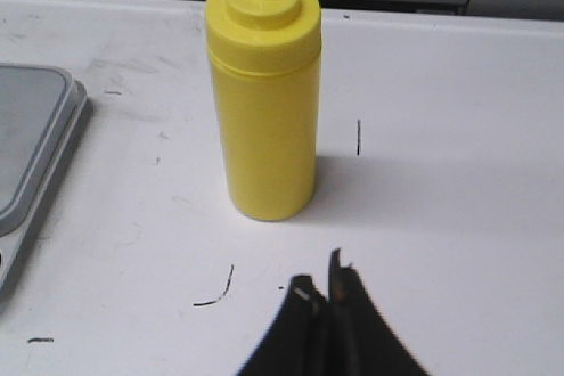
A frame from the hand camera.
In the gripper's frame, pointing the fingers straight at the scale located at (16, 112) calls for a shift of 8.6 in to the left and 1.4 in down.
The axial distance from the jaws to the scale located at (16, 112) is 11.4 in.
